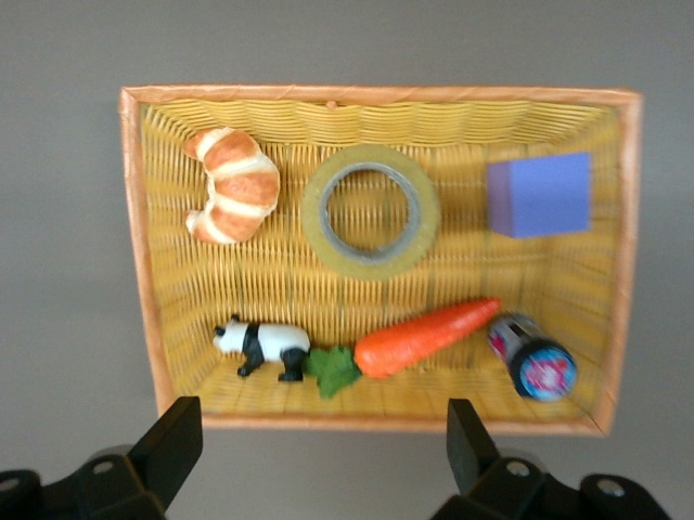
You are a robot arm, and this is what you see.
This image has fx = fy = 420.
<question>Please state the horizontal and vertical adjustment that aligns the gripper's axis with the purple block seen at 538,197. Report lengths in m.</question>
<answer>It's 0.154 meters right and 0.099 meters up.</answer>
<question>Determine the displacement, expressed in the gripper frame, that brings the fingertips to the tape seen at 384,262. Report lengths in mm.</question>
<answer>The hand-frame displacement from the fingertips to the tape seen at 384,262 is 38 millimeters right, 47 millimeters up and 189 millimeters forward.</answer>
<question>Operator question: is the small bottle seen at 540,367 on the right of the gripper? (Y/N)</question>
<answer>Y</answer>
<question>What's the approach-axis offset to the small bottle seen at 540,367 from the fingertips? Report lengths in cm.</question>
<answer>Something like 15.8 centimeters.</answer>
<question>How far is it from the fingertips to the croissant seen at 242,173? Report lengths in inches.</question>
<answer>About 9.1 inches.</answer>
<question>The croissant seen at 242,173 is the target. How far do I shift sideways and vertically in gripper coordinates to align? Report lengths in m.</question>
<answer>The gripper should go 0.076 meters left and 0.119 meters up.</answer>
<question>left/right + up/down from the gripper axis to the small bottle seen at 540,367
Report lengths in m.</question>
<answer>It's 0.157 meters right and 0.032 meters down.</answer>
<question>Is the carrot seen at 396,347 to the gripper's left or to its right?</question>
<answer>Right, judging by the image.</answer>
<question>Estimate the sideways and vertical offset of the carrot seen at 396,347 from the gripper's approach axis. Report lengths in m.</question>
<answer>To line the gripper up with the carrot seen at 396,347 in its own frame, it should move 0.051 meters right and 0.031 meters down.</answer>
